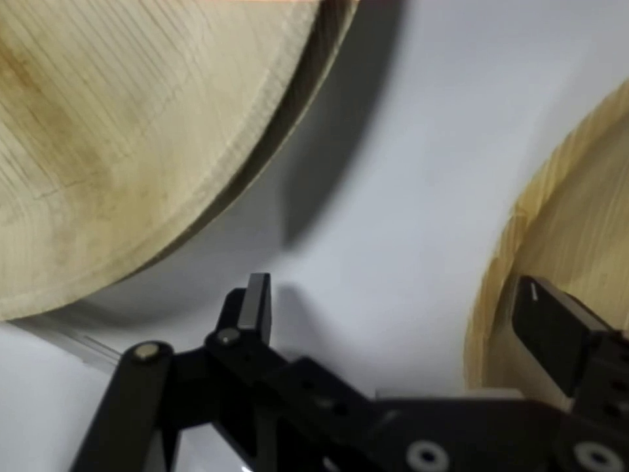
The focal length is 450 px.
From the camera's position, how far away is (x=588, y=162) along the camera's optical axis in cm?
14.7

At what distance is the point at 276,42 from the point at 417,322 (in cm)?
11.6

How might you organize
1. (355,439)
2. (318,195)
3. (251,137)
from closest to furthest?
1. (355,439)
2. (251,137)
3. (318,195)

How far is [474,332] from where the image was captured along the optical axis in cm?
16.8

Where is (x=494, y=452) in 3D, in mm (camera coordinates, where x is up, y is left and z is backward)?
(-37, -30, -77)

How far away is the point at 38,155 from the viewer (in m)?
0.139

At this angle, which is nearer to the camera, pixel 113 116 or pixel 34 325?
pixel 113 116

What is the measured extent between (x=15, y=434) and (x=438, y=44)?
24.8 centimetres

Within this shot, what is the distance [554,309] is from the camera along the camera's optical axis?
0.444 ft

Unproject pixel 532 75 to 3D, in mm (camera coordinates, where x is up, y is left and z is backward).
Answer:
(49, -67, -140)

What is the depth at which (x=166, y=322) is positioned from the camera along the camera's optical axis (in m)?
0.182

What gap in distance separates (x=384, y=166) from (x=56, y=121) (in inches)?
4.15

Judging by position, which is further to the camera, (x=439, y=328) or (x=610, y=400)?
(x=439, y=328)

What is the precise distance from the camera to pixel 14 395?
0.202 metres

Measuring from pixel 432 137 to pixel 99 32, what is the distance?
0.346 ft

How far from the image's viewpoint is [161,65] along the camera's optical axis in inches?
5.03

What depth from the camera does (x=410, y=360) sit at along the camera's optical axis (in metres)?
0.180

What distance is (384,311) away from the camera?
173 mm

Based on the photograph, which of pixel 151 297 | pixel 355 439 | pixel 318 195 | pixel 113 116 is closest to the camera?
pixel 355 439

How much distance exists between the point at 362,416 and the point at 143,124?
10.3 centimetres

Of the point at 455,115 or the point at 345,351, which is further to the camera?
the point at 345,351

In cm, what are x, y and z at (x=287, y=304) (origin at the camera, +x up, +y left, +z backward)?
(-2.7, 1.0, -17.5)

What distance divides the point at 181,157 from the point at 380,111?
0.066 meters
